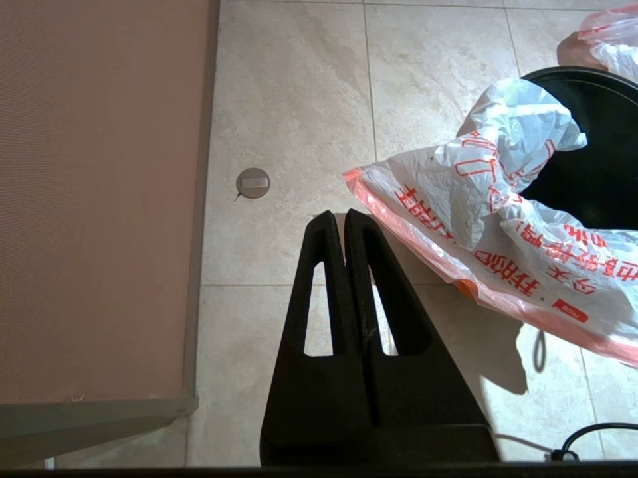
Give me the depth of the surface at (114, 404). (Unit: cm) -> 35.6 cm
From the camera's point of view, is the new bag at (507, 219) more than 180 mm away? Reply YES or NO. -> YES
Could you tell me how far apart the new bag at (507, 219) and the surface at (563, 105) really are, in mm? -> 246 mm
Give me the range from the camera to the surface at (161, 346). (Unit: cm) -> 48.1 cm
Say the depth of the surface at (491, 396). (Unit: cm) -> 66.6 cm
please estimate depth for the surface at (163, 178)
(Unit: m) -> 0.501 m
